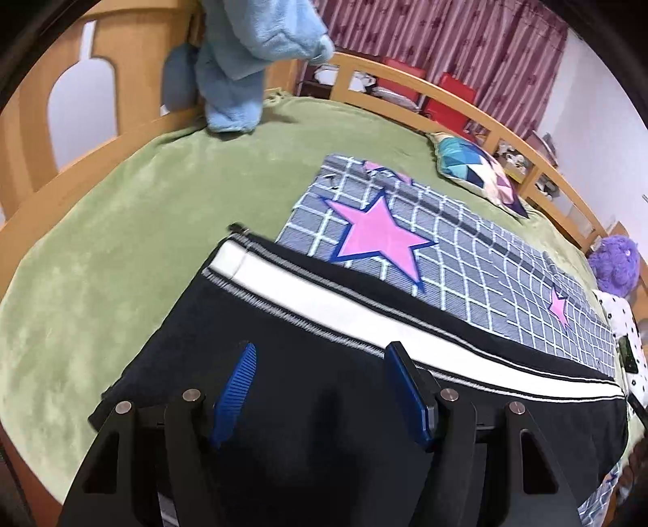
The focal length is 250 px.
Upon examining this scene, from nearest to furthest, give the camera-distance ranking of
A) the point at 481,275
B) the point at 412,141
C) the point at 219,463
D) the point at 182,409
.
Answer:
the point at 182,409 → the point at 219,463 → the point at 481,275 → the point at 412,141

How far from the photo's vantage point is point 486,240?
1.263 ft

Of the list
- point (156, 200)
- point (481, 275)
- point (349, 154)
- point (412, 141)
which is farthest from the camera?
point (412, 141)

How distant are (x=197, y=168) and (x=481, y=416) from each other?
44.0cm

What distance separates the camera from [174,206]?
0.27 meters

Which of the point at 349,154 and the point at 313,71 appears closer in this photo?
the point at 349,154

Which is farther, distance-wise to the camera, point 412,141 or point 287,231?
point 412,141

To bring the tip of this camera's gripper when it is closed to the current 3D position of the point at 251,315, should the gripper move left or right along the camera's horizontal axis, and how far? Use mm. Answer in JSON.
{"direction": "left", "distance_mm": 52}

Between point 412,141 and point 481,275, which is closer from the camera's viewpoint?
point 481,275

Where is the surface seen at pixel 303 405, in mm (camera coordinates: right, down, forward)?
(-11, 86, 160)

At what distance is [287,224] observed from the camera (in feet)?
0.97

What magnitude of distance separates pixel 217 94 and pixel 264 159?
0.748 ft

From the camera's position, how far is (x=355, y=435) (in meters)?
0.15

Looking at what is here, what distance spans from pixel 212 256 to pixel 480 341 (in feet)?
0.93

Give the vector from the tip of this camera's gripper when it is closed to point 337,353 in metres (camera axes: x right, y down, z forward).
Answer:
(0.014, 0.021, 0.060)

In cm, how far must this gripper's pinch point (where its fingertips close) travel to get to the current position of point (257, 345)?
6.5

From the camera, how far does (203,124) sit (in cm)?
43.8

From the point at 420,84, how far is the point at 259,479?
3.654 feet

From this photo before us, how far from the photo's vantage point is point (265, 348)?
17.7 centimetres

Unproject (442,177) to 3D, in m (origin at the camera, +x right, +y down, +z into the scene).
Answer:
(0.349, -0.299, 0.607)

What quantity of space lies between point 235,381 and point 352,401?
0.370 feet

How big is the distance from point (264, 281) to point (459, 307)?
0.24 meters

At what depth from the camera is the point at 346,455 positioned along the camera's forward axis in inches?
5.64

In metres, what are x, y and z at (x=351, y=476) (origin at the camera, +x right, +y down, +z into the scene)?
(0.022, 0.133, 0.133)

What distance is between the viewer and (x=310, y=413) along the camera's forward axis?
15.8 centimetres

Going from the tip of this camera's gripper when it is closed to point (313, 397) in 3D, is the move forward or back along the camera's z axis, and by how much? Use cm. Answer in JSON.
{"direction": "forward", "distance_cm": 3.5}

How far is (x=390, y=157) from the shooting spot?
22.87 inches
